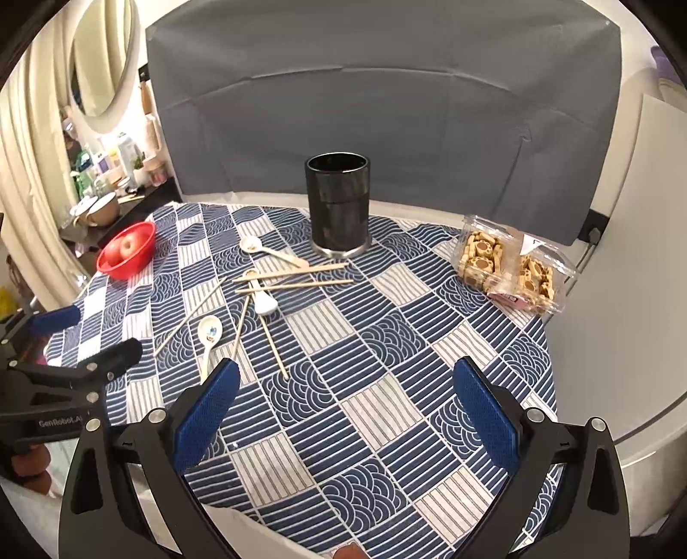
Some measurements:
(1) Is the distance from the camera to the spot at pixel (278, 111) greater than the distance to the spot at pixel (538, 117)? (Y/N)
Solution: Y.
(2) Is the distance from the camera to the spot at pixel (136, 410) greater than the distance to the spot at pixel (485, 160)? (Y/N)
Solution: N.
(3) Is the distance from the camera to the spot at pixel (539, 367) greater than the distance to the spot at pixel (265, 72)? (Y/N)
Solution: N.
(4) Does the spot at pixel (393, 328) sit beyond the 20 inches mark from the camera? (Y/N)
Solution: N.
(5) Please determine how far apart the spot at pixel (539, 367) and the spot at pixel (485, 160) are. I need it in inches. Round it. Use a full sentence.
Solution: A string stretched from the spot at pixel (539, 367) to the spot at pixel (485, 160) would measure 16 inches.
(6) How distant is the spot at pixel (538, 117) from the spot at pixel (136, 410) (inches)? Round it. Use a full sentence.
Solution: The actual distance between the spot at pixel (136, 410) and the spot at pixel (538, 117) is close to 33 inches.
